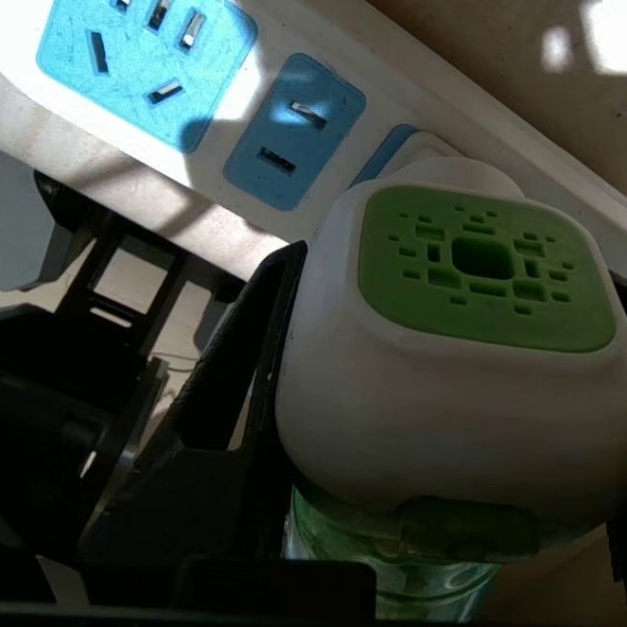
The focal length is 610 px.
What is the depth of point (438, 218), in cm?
9.0
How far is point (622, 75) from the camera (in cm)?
16.4
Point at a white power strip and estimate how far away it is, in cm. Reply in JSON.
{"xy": [317, 21], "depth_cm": 11.8}
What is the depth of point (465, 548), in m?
0.073
